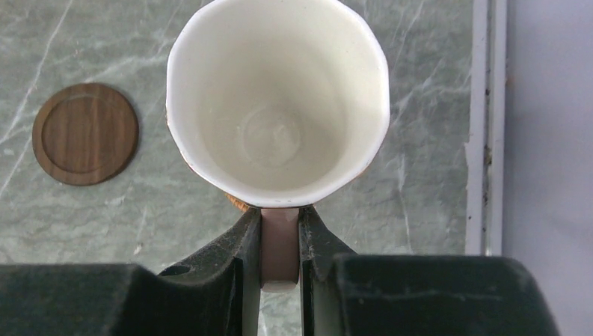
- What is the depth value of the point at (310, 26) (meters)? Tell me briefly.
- The point at (310, 26) sits about 0.131 m away.
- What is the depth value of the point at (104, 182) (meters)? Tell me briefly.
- The point at (104, 182) sits about 0.275 m away.
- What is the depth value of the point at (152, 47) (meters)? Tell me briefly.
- The point at (152, 47) sits about 0.292 m away.
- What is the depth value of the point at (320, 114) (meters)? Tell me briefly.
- The point at (320, 114) sits about 0.161 m away.
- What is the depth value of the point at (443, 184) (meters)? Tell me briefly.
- The point at (443, 184) sits about 0.277 m away.
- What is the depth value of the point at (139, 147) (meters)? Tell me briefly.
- The point at (139, 147) sits about 0.279 m away.
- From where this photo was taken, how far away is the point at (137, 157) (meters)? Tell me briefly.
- Somewhere near 0.278 m.
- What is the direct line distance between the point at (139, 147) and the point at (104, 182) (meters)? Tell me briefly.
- They're about 0.042 m apart.
